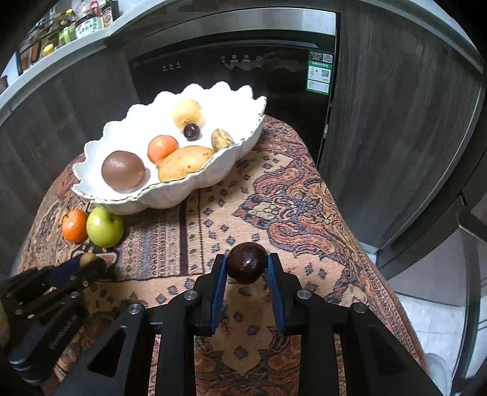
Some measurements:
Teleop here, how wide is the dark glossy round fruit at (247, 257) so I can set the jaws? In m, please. Around 0.024 m.
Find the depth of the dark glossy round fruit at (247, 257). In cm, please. Around 11.1 cm.
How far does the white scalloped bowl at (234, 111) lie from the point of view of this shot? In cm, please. Around 26.6 cm.
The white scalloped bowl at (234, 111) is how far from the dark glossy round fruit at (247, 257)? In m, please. Around 0.240 m.
